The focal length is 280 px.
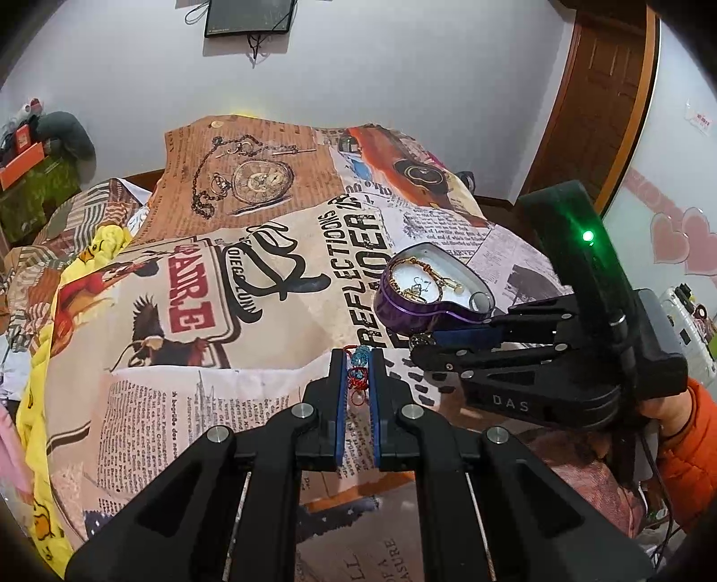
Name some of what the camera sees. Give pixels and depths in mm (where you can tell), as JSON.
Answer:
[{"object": "bedspread", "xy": [202, 381], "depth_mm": 154}, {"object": "wooden door", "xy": [596, 99]}]

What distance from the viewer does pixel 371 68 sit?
1087 mm

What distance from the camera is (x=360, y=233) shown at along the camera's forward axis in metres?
0.309

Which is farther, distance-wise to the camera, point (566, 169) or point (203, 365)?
point (566, 169)

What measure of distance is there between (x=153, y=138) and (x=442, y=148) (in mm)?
1715

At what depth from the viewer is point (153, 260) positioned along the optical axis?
0.227 m

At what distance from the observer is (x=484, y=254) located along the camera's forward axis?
1.088ft

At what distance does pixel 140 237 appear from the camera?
1.225 feet

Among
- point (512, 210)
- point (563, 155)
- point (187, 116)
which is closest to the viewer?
point (187, 116)

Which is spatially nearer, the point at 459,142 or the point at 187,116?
the point at 187,116

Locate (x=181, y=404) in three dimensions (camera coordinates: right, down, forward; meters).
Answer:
(-0.113, 0.074, 0.137)

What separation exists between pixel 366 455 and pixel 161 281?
228 millimetres

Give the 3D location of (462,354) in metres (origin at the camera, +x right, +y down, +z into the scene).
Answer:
(0.062, 0.040, 0.156)

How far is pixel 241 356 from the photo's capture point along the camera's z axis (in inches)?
7.21

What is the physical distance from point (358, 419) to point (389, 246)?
8.07 inches

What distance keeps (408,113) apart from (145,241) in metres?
1.496

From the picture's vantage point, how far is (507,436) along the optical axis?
0.062 metres

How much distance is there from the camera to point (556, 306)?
0.511ft
